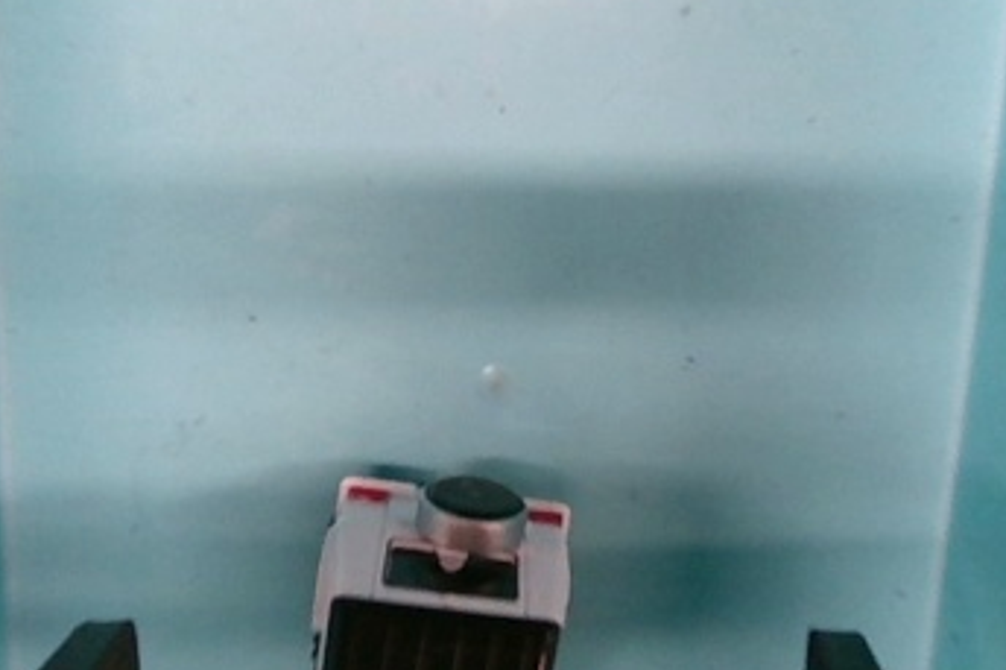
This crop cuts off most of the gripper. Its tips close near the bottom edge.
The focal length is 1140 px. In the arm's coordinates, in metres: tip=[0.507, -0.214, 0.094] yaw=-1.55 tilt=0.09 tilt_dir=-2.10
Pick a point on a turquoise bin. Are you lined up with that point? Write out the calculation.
Turquoise bin: at (747, 51)
Where the gripper would land: (477, 521)
Gap right in the image ~ 0.060 m
Gap up in the image ~ 0.087 m
Image right, in the arm's axes = (cos(yaw), sin(yaw)) = (cos(-1.55), sin(-1.55)) = (0.021, -1.000)
Image up, in the arm's axes = (-sin(yaw), cos(yaw)) = (1.000, 0.021)
Move = gap right * image right + gap up * image up = 0.060 * (0.021, -1.000) + 0.087 * (1.000, 0.021) = (0.088, -0.058) m
Target = tip + move = (0.507, -0.214) + (0.088, -0.058) = (0.595, -0.272) m
Distance to move = sqrt(0.088**2 + (-0.058)**2) = 0.105 m
Lined up (within 0.02 m)? 0.105 >= 0.02, so no
